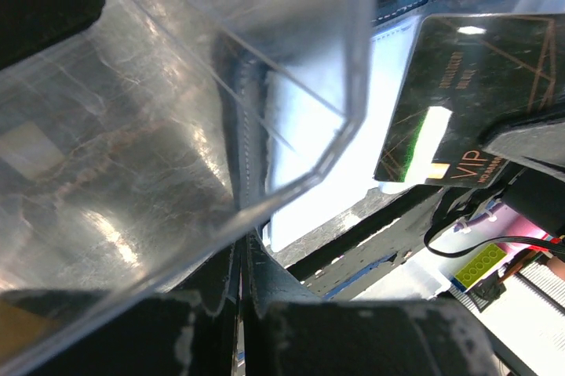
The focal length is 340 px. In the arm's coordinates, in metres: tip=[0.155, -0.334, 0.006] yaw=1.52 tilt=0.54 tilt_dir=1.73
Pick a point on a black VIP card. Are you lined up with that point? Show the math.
Black VIP card: at (490, 70)
Spot straight below the gripper: (239, 228)
Offset right in the image ≈ 0.087 m
Offset up in the image ≈ 0.064 m
Image right, in the arm's axes = (cos(yaw), sin(yaw)) = (cos(1.52), sin(1.52)) = (0.051, 0.999)
Image up, in the arm's axes = (-sin(yaw), cos(yaw)) = (-0.999, 0.051)
Move = offset right × image right + offset up × image up = 0.087 × (0.051, 0.999) + 0.064 × (-0.999, 0.051) = (-0.059, 0.090) m
New position = tip + move = (0.155, -0.334) + (-0.059, 0.090) = (0.096, -0.244) m
Length of the move = √((-0.059)² + 0.090²) = 0.108 m
Lined up (within 0.02 m)? 0.108 ≥ 0.02, so no
